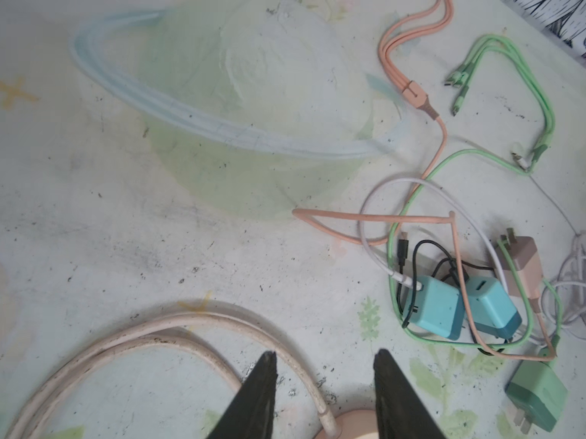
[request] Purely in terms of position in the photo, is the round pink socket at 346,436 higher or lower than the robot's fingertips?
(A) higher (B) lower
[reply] (B) lower
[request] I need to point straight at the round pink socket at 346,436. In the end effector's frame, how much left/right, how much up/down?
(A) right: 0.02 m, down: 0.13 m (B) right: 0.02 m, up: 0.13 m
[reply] (A) right: 0.02 m, down: 0.13 m
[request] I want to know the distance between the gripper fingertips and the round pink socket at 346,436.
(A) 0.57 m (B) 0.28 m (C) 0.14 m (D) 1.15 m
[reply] (C) 0.14 m
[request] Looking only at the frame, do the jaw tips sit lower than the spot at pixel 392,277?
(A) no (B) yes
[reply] (B) yes
